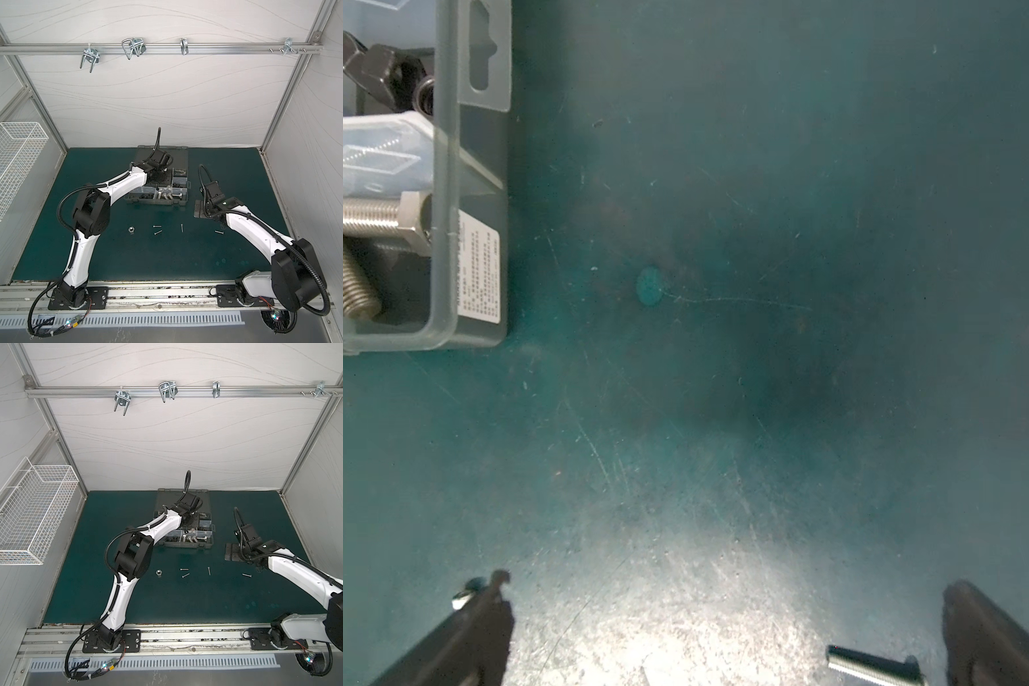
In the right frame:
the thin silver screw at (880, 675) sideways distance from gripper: 6.3 centimetres to the right
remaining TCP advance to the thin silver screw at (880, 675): 4.1 centimetres
